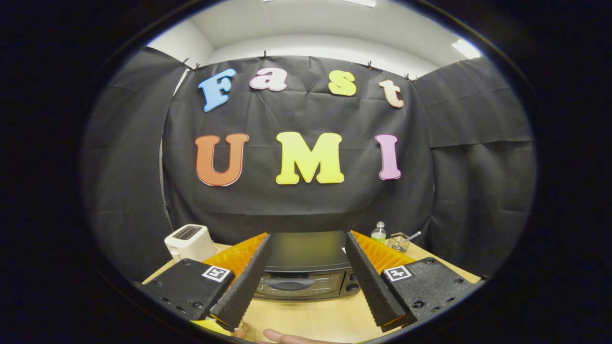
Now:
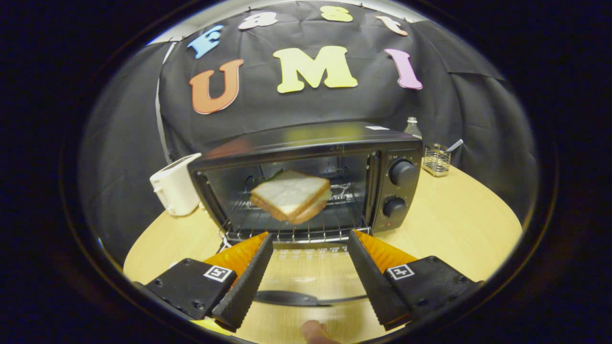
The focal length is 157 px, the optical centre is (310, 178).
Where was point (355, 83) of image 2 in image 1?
[342, 179]
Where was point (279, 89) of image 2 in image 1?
[277, 180]
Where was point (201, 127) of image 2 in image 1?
[202, 195]
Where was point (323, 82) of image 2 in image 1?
[315, 177]
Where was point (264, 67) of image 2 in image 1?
[266, 150]
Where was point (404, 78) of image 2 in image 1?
[386, 169]
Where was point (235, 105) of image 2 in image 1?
[236, 185]
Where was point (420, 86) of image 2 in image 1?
[398, 175]
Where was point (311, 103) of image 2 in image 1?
[303, 198]
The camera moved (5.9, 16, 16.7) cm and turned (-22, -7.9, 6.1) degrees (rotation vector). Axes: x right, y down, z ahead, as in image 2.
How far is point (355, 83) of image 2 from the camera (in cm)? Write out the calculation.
In image 1: (342, 179)
Lens distortion: too large to triangulate
Depth by eye: about 53.8 cm
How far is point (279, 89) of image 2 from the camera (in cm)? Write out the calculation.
In image 1: (277, 180)
Lens distortion: too large to triangulate
Depth by eye: about 54.3 cm
